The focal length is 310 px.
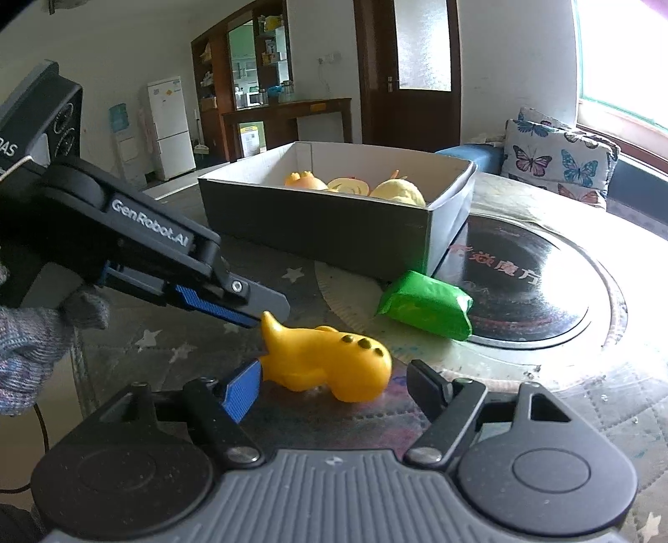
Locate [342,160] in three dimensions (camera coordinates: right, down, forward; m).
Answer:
(0.012, -0.186, 0.420)

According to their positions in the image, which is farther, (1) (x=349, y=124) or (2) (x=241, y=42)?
(2) (x=241, y=42)

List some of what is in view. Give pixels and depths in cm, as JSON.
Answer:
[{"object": "green packet", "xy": [426, 303], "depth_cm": 19.4}]

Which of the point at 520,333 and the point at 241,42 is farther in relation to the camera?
the point at 241,42

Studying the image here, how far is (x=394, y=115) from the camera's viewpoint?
2224 mm

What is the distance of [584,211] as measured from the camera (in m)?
0.388

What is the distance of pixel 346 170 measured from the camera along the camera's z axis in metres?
0.426

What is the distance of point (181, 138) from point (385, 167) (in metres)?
4.173

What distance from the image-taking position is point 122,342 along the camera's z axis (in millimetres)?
211

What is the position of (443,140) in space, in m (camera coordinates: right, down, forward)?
(0.816, -1.117, 2.042)

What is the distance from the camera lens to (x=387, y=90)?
2.182 metres

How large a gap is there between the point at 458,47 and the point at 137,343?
223.1cm

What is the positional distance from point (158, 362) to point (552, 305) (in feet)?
1.041

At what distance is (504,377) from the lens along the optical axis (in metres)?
0.166

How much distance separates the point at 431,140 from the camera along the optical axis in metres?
2.096

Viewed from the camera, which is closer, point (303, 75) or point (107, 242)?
point (107, 242)

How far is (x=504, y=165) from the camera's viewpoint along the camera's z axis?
1340 millimetres

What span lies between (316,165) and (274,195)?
0.211 meters
